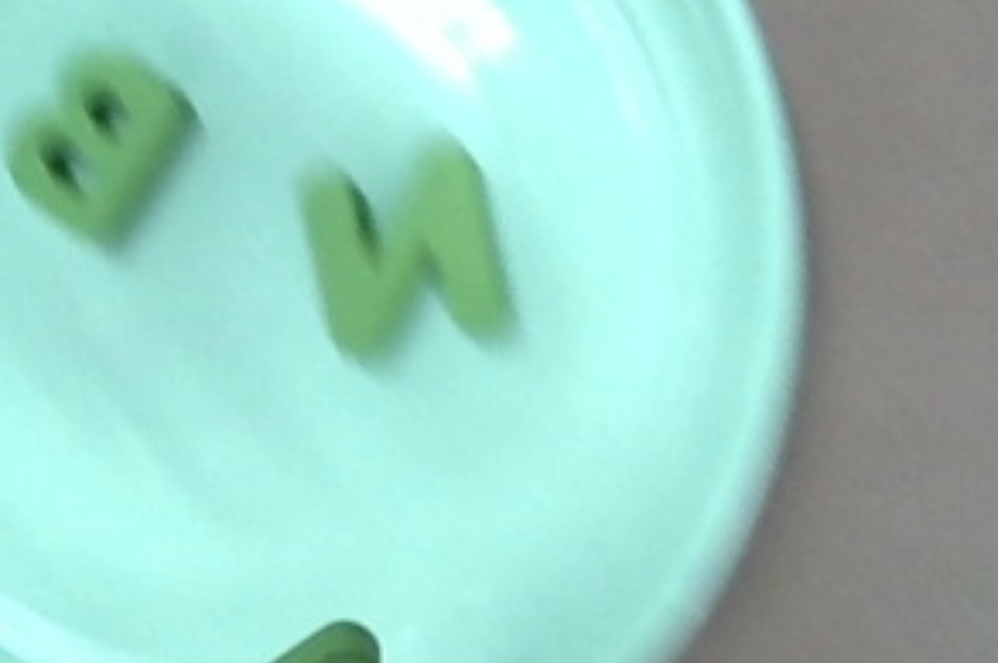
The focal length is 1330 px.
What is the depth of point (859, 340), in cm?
21.3
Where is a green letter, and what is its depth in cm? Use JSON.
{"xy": [370, 264], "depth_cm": 22.0}
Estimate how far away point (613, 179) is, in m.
0.21
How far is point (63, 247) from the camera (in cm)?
24.1
